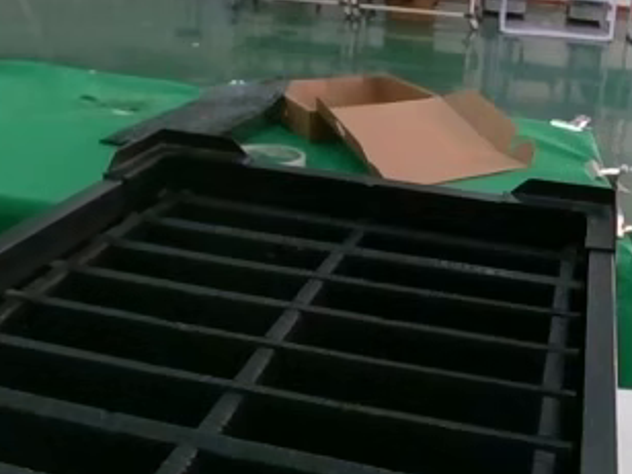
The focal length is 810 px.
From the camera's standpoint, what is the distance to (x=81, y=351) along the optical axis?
1.320 feet

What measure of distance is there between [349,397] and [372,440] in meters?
0.041

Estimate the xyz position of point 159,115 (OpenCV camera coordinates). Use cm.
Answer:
(-24.1, -19.0, 128.5)

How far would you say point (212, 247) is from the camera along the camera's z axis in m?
0.533

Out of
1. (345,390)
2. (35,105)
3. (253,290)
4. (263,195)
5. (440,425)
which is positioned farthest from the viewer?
(35,105)

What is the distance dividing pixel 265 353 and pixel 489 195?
0.209 meters

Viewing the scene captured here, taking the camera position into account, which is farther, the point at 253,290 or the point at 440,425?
the point at 253,290

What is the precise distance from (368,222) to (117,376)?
215 mm

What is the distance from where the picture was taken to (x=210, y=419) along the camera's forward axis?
14.07 inches

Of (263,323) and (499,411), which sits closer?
(499,411)

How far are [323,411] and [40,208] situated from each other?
2.274 feet

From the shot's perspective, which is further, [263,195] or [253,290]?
[263,195]

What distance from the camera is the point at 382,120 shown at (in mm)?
1175

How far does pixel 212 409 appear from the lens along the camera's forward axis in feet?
1.235

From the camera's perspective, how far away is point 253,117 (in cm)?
120.2

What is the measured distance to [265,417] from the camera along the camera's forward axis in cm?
37.3

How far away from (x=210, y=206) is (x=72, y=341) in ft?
0.530

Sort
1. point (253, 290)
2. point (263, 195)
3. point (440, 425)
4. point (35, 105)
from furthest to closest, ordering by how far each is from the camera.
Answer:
point (35, 105), point (263, 195), point (253, 290), point (440, 425)

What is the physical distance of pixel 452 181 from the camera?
1.073 metres

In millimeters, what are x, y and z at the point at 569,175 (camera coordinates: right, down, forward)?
(362, -87, 1115)

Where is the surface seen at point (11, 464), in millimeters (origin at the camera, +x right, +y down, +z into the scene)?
(-115, 86, 335)

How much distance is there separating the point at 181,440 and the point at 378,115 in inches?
35.18

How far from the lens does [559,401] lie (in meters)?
0.361
